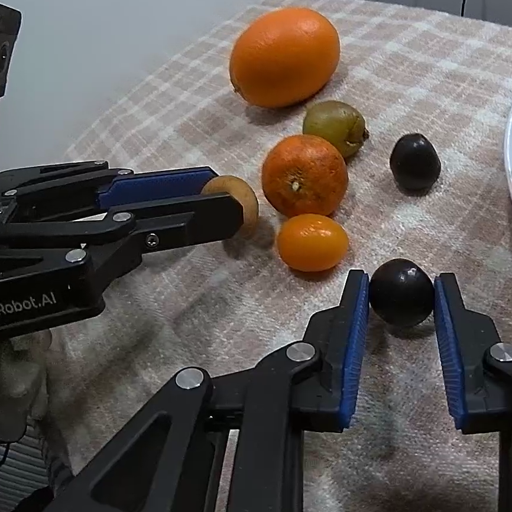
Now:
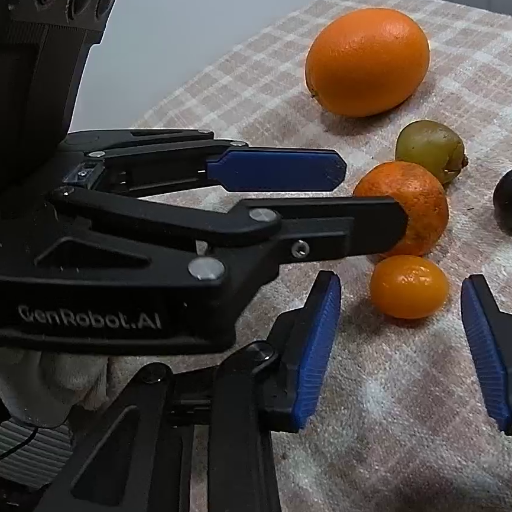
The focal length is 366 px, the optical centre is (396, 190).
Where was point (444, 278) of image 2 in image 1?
[345, 234]
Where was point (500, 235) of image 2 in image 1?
[399, 196]
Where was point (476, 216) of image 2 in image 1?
[378, 181]
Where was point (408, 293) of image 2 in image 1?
[308, 246]
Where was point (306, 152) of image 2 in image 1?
moved
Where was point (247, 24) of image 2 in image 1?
[184, 34]
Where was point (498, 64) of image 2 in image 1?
[407, 51]
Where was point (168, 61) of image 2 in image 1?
[112, 72]
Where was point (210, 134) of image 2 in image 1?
moved
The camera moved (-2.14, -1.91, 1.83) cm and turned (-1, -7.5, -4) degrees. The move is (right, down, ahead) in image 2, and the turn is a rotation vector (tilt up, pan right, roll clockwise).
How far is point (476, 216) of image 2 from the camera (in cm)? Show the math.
In image 1: (378, 181)
Lens distortion: small
Corrected for the turn = (378, 181) rotated by (1, 7.5, 4) degrees = (427, 175)
Parallax in x = 427 - 476 = -49 px
Pixels from centre = 427 - 396 = 31 px
Depth = (focal length × move right - pixels from centre × move ahead) / parallax = (366 × (-2.14) - 31 × 1.83) / (-49) = (-783.24 - 56.73) / (-49) = -839.97 / (-49) = 17.1 cm
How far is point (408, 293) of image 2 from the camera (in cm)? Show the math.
In image 1: (308, 246)
Lens distortion: small
Corrected for the turn = (308, 246) rotated by (1, 7.5, 4) degrees = (354, 234)
Parallax in y = 234 - 293 = -59 px
Pixels from centre = 234 - 190 = 44 px
Depth = (focal length × move down - pixels from centre × move ahead) / parallax = (366 × (-1.91) - 44 × 1.83) / (-59) = (-699.06 - 80.52) / (-59) = -779.58 / (-59) = 13.2 cm
